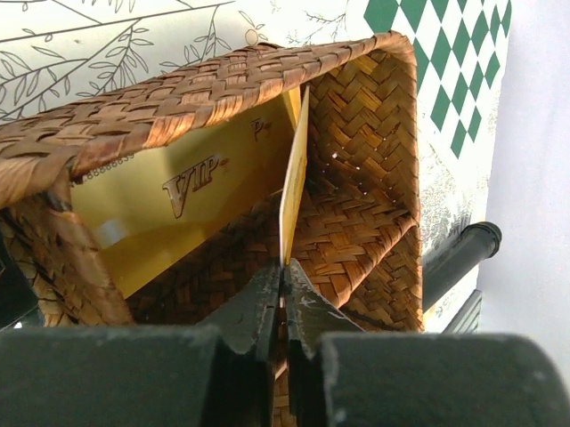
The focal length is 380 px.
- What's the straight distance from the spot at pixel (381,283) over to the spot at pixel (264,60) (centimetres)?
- 15.8 centimetres
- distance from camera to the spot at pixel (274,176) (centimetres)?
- 19.0 centimetres
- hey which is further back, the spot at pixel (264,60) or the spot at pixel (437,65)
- The spot at pixel (437,65)
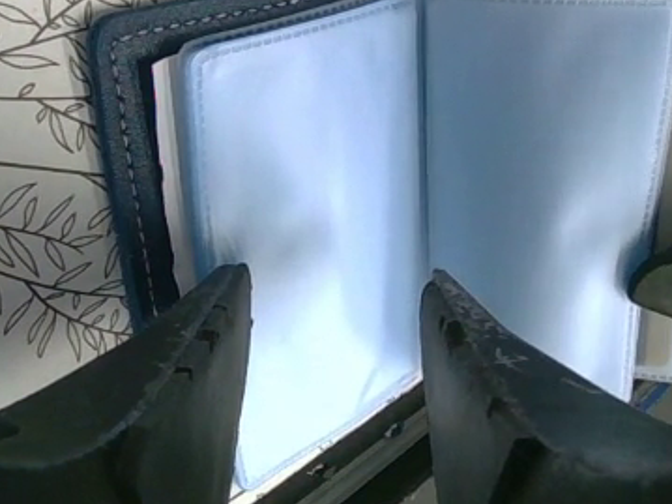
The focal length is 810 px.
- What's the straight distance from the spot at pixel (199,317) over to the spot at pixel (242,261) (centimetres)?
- 3.6 centimetres
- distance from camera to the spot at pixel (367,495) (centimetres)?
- 22.6 centimetres
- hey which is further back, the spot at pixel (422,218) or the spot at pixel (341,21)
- The spot at pixel (422,218)
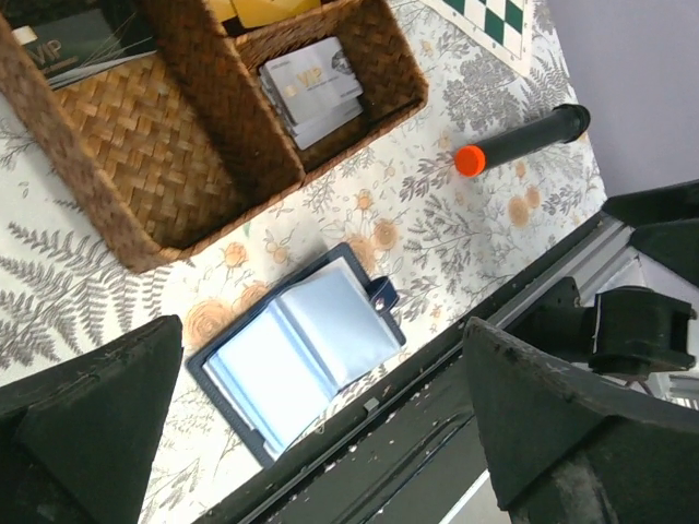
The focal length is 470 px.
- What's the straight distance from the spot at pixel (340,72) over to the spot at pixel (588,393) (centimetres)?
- 38.2 centimetres
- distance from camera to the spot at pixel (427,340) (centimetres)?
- 46.3 centimetres
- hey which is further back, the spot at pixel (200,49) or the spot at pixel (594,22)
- The spot at pixel (594,22)
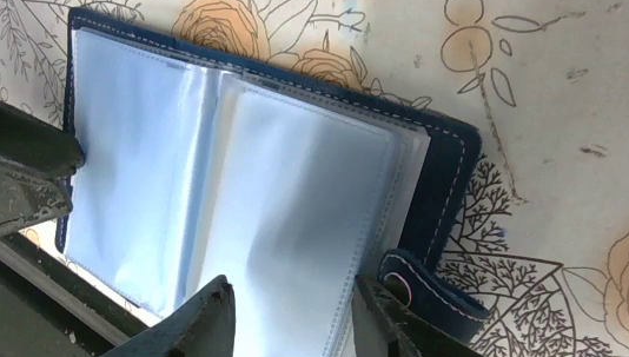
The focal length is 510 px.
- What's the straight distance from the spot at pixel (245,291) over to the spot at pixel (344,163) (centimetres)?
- 5.5 centimetres
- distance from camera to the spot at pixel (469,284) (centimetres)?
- 14.1 centimetres
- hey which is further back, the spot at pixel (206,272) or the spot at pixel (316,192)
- The spot at pixel (206,272)
